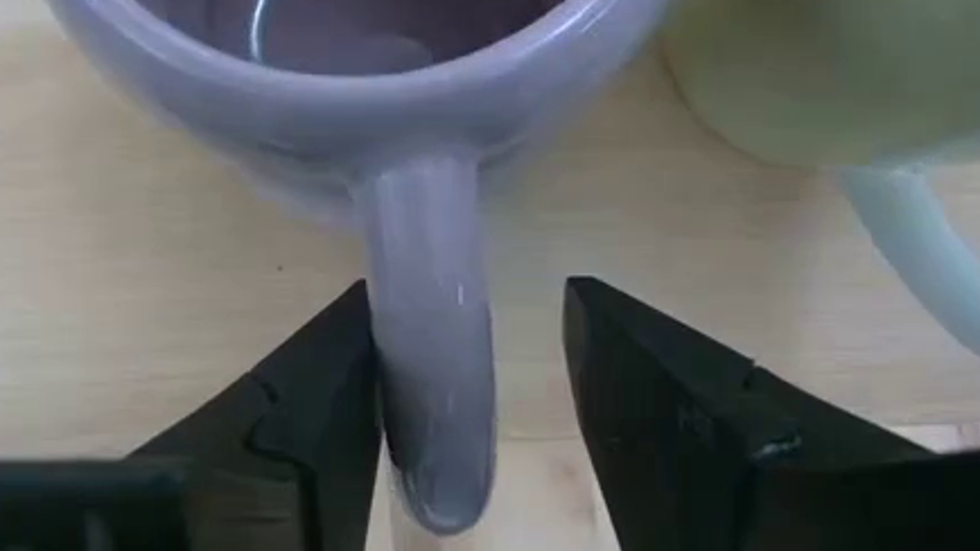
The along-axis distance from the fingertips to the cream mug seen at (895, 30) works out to 9 millimeters.
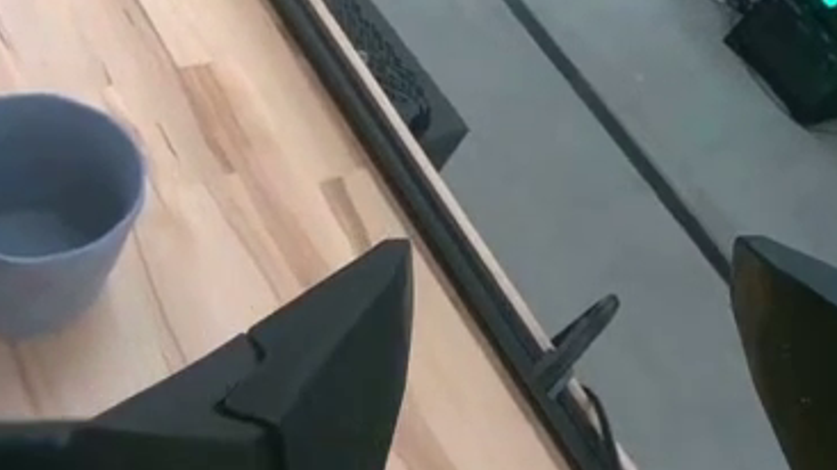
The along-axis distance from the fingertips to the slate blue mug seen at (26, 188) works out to 238 millimeters.
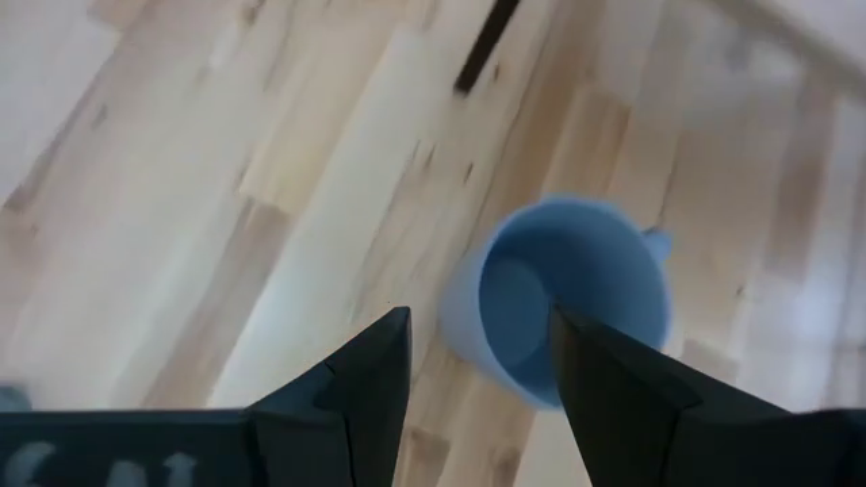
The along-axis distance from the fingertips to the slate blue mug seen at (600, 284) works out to 105 millimeters.
